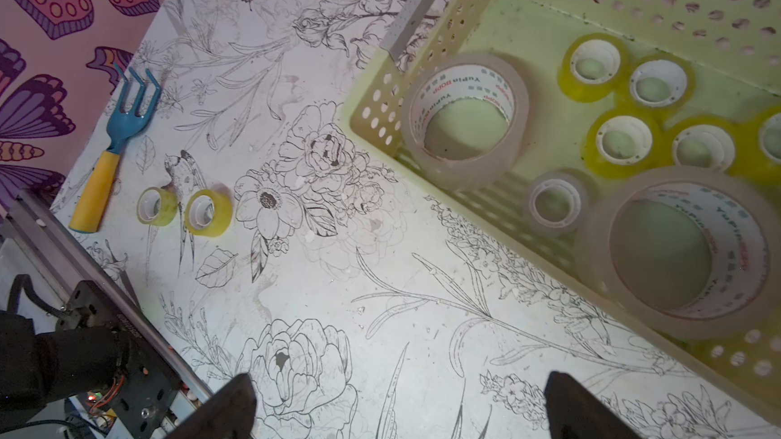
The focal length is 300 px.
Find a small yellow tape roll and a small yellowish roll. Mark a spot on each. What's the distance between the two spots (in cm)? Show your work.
Small yellow tape roll: pixel (596, 62), depth ≈ 25.4 cm
Small yellowish roll: pixel (623, 148), depth ≈ 24.0 cm
Gap across the image ≈ 7.2 cm
Depth gap = 25.4 − 24.0 = 1.4 cm
Straight-line distance = √(gap across the image² + depth gap²) = √(7.2² + 1.4²) = 7.3 cm
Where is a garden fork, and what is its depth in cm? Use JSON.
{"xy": [128, 124], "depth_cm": 40.3}
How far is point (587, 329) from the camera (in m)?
0.230
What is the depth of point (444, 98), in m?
0.277
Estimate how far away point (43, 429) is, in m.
0.359
